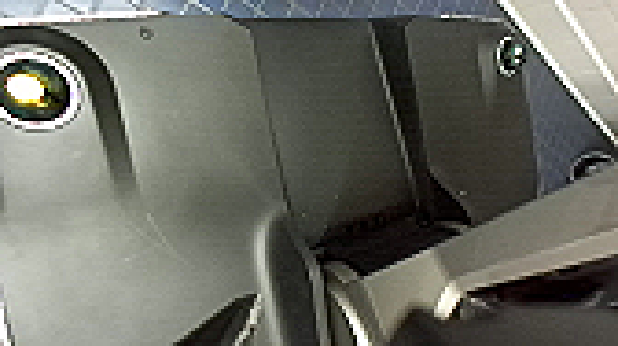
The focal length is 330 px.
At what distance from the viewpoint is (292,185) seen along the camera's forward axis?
1.187ft

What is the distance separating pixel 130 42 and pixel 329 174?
0.755 ft

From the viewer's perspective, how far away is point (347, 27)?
412 millimetres

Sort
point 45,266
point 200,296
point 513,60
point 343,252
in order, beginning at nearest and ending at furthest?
point 45,266 < point 200,296 < point 343,252 < point 513,60

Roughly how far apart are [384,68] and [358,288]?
0.286m

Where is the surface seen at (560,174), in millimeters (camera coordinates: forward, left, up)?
(1127, -888, 23)

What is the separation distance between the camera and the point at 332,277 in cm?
29.3

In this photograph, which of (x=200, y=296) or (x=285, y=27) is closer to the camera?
(x=200, y=296)

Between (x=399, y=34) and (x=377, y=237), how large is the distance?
9.60 inches

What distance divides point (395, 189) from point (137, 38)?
0.317 metres

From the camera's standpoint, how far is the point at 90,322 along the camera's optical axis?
0.249m

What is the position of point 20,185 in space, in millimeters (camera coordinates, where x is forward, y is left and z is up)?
(233, 202, -3)

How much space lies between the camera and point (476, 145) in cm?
44.3

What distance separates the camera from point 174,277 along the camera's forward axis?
0.910ft

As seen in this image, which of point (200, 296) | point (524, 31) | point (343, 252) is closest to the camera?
point (200, 296)

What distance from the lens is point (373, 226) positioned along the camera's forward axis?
39.8 cm

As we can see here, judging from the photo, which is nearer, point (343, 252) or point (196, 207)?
point (196, 207)

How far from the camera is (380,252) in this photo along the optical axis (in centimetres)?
33.5

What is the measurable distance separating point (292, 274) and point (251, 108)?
0.158 meters

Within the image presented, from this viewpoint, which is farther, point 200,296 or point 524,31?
point 524,31

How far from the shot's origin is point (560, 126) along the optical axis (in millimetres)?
1099

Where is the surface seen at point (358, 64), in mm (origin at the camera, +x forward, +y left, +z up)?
(411, -68, 146)

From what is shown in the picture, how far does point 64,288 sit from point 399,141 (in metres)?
0.373
